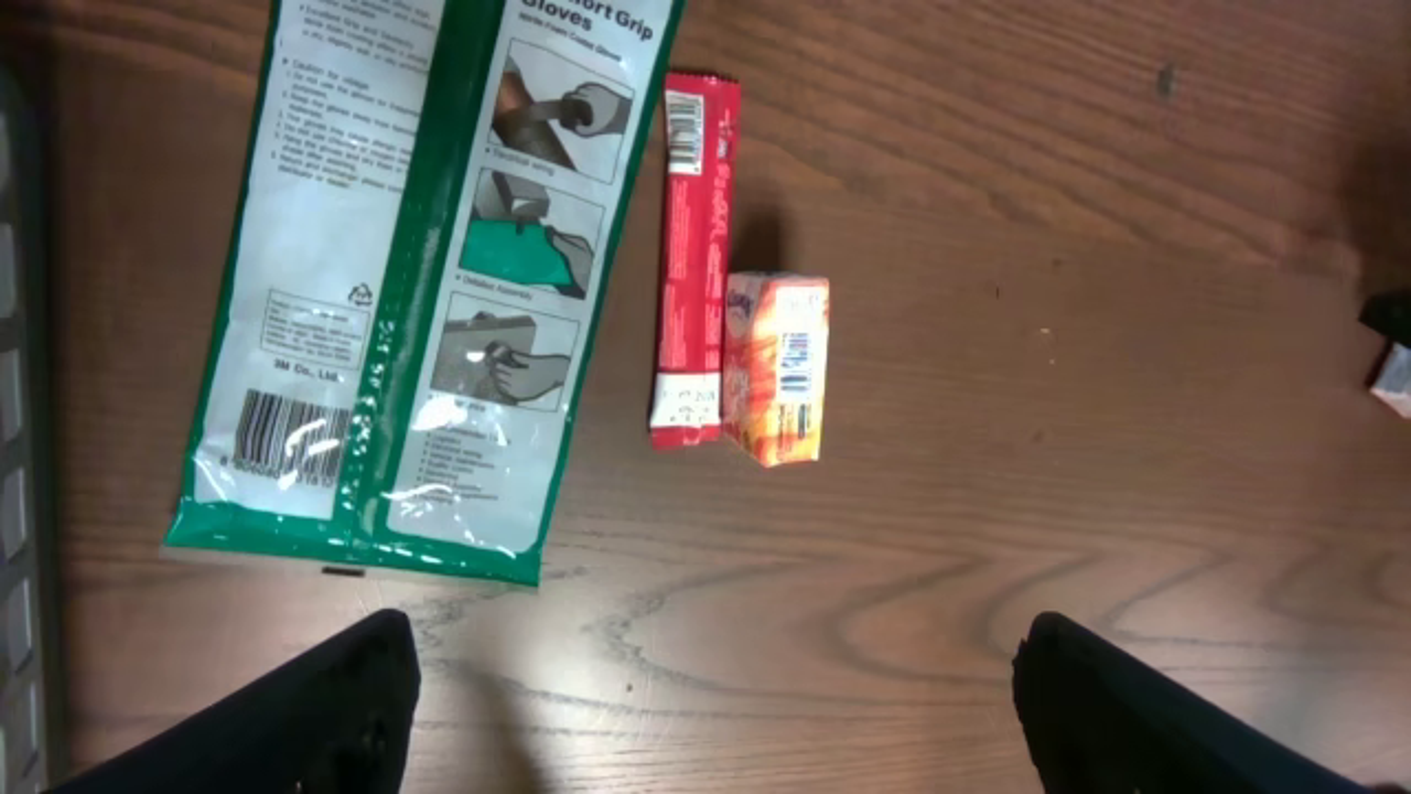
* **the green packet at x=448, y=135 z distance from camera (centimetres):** 26.0
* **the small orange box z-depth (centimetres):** 27.2
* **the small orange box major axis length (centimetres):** 7.5
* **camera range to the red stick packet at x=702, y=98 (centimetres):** 29.3
